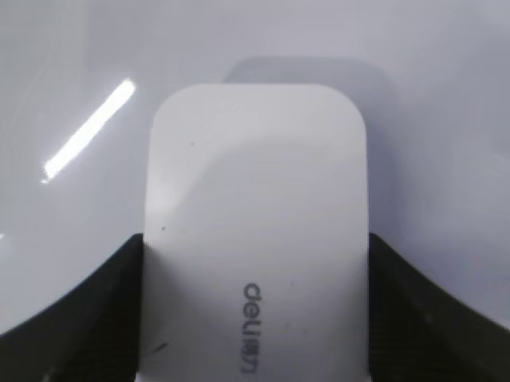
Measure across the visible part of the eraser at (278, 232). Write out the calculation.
Physical size ~ 6.1 cm
Opposite edges: (143, 232), (368, 233)
Size in the image = sqrt((368 - 143)**2 + (233 - 232)**2) = 225 px
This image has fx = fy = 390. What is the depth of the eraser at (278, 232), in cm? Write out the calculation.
Depth = focal length * physical size / size in the image = 390 * 6.1 / 225 = 10.6 cm
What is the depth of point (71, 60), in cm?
13.9
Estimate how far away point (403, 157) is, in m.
0.126
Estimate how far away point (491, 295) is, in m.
0.123
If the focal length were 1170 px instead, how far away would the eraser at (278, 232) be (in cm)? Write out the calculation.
Depth = focal length * physical size / size in the image = 1170 * 6.1 / 225 = 31.7 cm
